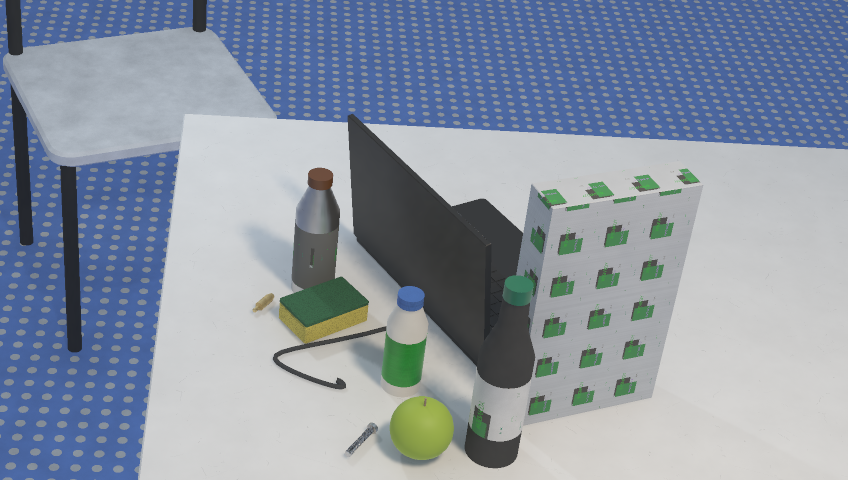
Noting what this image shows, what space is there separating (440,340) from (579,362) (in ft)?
0.681

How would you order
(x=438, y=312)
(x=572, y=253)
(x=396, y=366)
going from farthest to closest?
(x=438, y=312), (x=396, y=366), (x=572, y=253)

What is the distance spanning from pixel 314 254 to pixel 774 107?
2.536m

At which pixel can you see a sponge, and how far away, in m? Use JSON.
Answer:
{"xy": [323, 309], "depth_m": 1.837}

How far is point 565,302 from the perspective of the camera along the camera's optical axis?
165.9 centimetres

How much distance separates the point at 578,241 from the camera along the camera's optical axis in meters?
1.614

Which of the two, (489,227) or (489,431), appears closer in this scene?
(489,431)

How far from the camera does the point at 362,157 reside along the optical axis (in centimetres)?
190.1

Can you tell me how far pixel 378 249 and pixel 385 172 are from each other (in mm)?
140

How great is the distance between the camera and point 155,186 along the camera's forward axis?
351.6 cm

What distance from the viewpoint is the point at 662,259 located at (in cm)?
168.2

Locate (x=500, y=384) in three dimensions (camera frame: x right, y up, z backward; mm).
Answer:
(81, -153, -1618)

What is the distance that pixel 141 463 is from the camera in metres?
1.637

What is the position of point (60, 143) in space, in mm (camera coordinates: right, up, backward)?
(-658, 175, -2773)

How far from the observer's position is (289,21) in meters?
4.253

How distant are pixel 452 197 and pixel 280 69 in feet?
6.507

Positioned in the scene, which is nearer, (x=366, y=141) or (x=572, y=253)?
(x=572, y=253)

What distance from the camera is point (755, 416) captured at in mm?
1804
